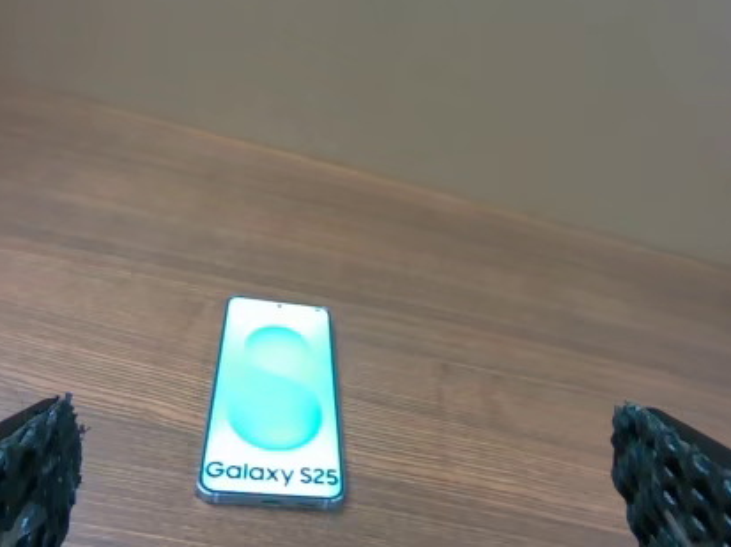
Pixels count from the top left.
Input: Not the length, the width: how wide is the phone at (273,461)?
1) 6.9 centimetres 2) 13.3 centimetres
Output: 1)
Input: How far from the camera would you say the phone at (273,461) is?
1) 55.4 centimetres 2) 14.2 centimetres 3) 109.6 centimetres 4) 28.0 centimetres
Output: 4)
